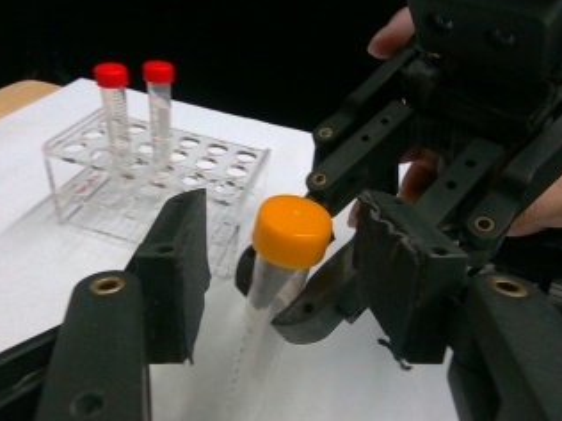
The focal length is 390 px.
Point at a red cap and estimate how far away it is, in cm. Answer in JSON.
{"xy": [112, 77], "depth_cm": 26.2}
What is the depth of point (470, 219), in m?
0.115
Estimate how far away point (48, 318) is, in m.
0.250
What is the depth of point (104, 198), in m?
0.319
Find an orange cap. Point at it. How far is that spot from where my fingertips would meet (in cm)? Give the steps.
Where the fingertips would meet: pixel (280, 234), depth ~ 11.4 cm
Orange cap: pixel (292, 222), depth ~ 10.4 cm
Forward = object depth - fingertip depth = 10.4 - 11.4 = -1.0 cm
Right of the fingertips ~ 0.3 cm
Down from the fingertips ~ -0.4 cm
Straight-line distance = sqrt(forward**2 + right**2 + down**2) = sqrt((-1.0)**2 + 0.3**2 + (-0.4)**2) = 1.1 cm
